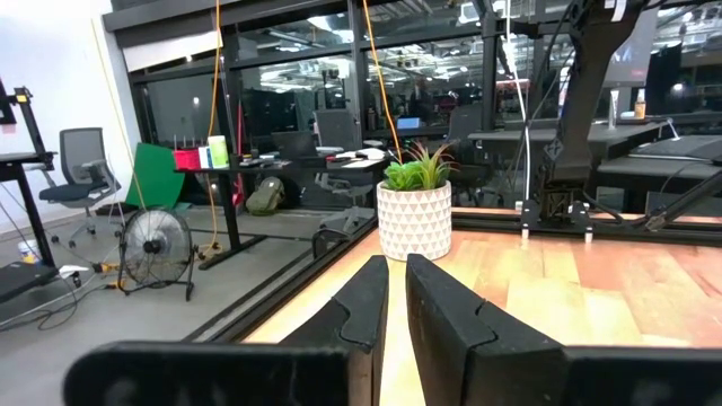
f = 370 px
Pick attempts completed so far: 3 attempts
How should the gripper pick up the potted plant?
Grip the patterned pot gently around its sides and keep it upright, without squeezing the leaves.
Which sits closer to the camera, pixel [379, 168] or pixel [91, 49], in this frame?
pixel [379, 168]
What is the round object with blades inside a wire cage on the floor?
A floor fan
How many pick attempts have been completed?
3 attempts
Tell me which of pixel [359, 36] and pixel [42, 362] is more distant from the lens.
pixel [359, 36]
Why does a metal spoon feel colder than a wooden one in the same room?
Metal conducts heat away from your hand faster than wood does.
Depth order question: does pixel [199, 54] come after the pot at [414, 217] going away from the camera? (Y/N)
Y
Given 14 feet, is pixel [68, 203] nearer the camera than that? (Y/N)
Y
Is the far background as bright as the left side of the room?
No, the area behind the glass is mostly dark, while the wall on the left is very bright.
